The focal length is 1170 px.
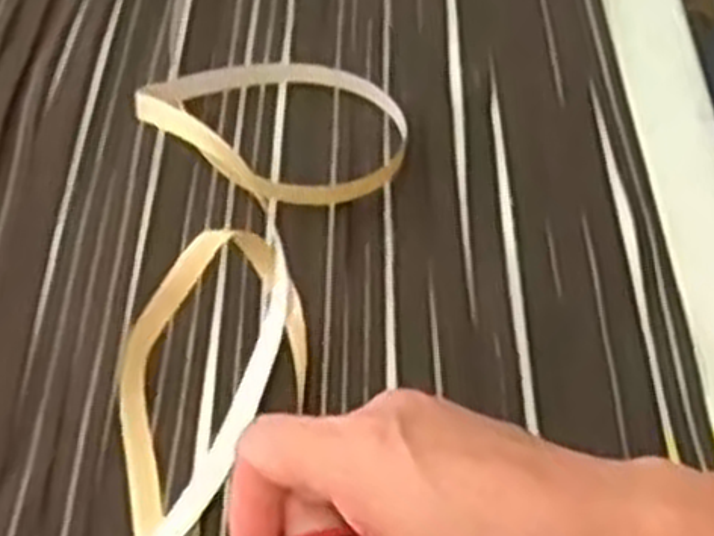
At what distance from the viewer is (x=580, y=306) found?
0.475 metres

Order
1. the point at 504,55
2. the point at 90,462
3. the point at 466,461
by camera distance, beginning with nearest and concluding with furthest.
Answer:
the point at 466,461
the point at 90,462
the point at 504,55

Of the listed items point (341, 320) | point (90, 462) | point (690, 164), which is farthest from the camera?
point (690, 164)

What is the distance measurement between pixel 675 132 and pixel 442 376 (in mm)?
183

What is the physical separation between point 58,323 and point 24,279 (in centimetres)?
2.7

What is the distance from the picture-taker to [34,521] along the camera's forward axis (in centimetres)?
40.4

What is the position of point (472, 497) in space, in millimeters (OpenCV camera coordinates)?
(32, 64, 330)

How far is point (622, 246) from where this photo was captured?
1.630 feet

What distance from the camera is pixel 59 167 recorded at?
0.517 m

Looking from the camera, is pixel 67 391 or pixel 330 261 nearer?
pixel 67 391

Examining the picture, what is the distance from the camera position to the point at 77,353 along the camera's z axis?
17.75 inches

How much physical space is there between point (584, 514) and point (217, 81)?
299 millimetres

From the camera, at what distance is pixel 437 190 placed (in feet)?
1.695

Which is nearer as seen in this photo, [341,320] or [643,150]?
[341,320]

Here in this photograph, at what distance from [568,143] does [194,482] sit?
0.787ft

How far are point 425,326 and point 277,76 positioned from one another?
164 mm

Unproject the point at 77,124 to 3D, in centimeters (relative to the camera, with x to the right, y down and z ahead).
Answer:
(-12.7, -6.5, 53.6)

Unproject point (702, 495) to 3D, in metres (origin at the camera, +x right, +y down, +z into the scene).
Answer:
(0.099, 0.065, 0.338)

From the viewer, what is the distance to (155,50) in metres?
0.568

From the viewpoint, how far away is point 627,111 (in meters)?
0.558

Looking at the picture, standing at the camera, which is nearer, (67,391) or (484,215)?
(67,391)

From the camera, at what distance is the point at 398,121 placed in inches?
21.44

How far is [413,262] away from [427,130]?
0.082 m
